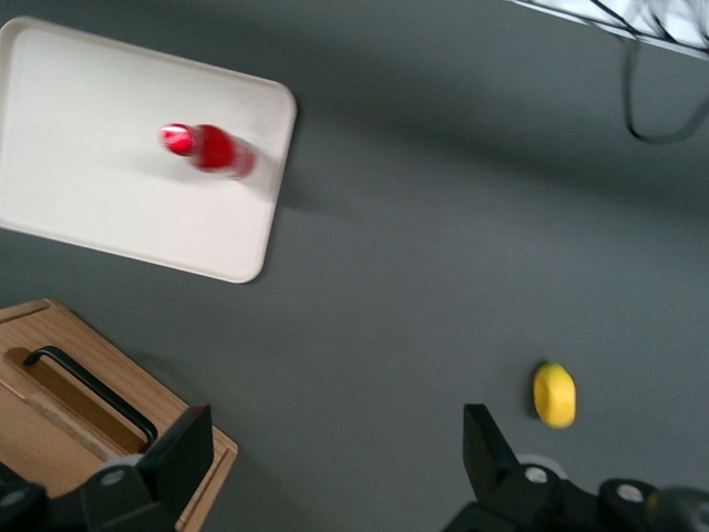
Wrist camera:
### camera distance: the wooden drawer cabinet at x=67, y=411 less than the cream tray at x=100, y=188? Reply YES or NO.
YES

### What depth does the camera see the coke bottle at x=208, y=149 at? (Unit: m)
0.427 meters

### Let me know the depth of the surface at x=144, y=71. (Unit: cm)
54.2 centimeters

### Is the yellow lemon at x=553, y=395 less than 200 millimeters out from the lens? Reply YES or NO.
NO

